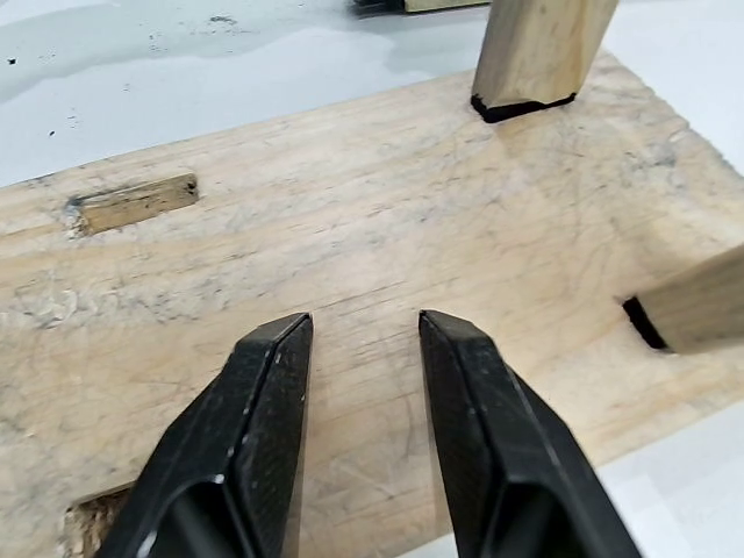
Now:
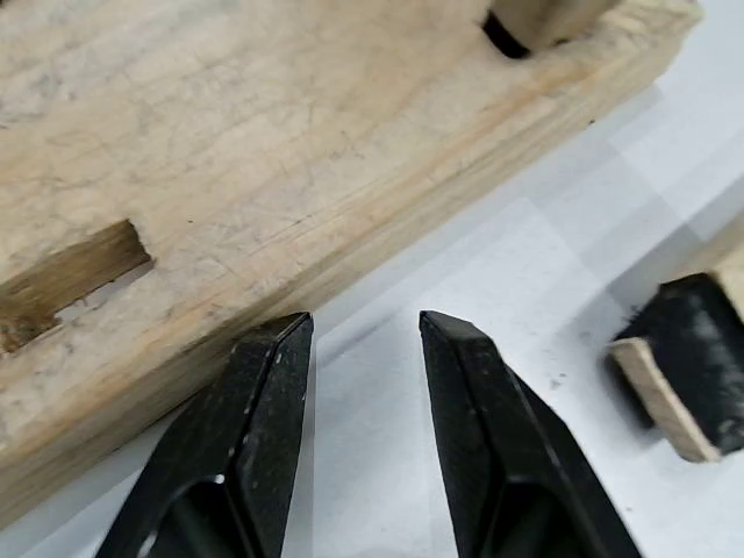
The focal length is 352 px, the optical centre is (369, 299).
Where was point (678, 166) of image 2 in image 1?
out of view
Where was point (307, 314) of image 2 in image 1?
on the gripper
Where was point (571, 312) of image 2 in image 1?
out of view
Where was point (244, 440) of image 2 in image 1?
on the gripper
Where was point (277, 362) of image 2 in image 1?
on the gripper
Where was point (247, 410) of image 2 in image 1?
on the gripper
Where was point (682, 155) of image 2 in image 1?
out of view
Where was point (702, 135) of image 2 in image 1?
out of view
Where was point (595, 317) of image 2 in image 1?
out of view
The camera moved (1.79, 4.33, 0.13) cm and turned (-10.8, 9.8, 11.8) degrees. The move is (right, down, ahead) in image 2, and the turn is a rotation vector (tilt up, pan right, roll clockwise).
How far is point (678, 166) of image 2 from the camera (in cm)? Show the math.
Same point in image 1: out of view, so can't triangulate
Depth by eye: about 13.0 cm
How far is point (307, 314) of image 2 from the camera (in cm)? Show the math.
Same point in image 1: it moves with the camera, so can't triangulate
Depth by eye: about 9.1 cm
